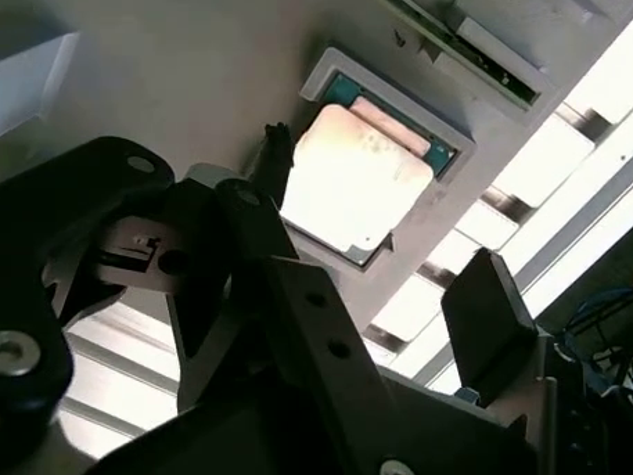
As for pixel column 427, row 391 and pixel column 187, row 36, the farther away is pixel column 187, row 36.
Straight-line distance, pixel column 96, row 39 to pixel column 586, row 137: 0.168m.
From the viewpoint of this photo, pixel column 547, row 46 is 0.168m away.
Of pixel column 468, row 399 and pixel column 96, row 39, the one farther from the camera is pixel column 96, row 39.
